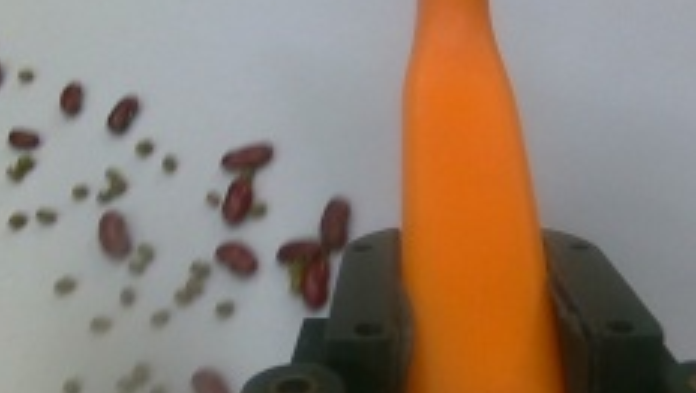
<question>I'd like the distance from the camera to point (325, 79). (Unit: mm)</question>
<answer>239 millimeters</answer>
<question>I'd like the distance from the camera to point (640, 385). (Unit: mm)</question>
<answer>70 millimeters</answer>
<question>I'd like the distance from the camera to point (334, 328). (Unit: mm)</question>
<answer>78 millimeters</answer>
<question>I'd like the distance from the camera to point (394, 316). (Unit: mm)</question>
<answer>81 millimeters</answer>
